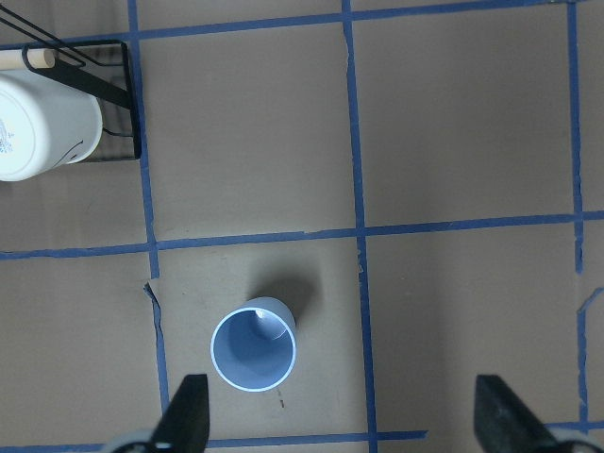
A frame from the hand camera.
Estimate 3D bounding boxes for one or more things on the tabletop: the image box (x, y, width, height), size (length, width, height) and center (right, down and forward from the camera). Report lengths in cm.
1. blue plastic cup: [210, 297, 86, 95]; [8.2, 7.6, 10.2]; [-4.4, 10.9, 45.4] cm

